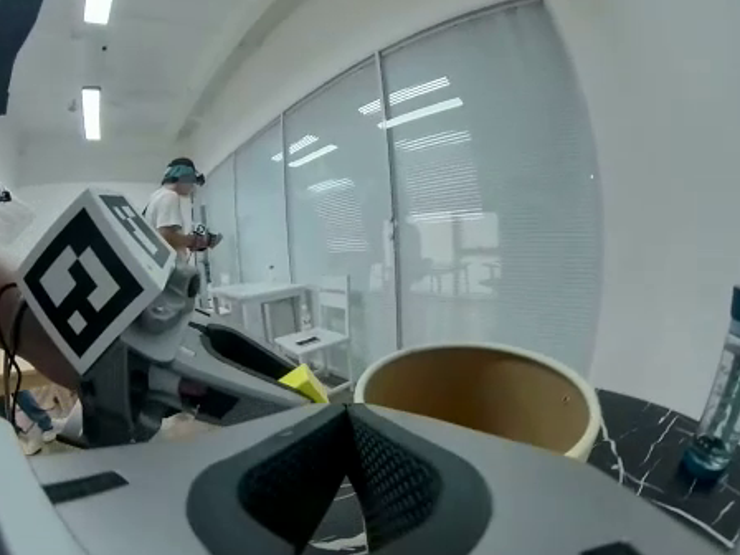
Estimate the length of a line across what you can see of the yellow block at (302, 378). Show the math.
Actual size ≈ 3.1 cm
Edges: (289, 371), (325, 392)
Apparent size = √((325 - 289)² + (392 - 371)²) = 42 px
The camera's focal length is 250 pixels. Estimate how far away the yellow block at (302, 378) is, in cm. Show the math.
Depth = focal length × actual size / apparent size = 250 × 3.1 / 42 = 18.5 cm
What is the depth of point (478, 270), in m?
1.215
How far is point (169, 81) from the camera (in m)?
2.200
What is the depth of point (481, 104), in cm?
105.0
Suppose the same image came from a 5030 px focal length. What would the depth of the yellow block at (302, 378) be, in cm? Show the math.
Depth = focal length × actual size / apparent size = 5030 × 3.1 / 42 = 371.3 cm
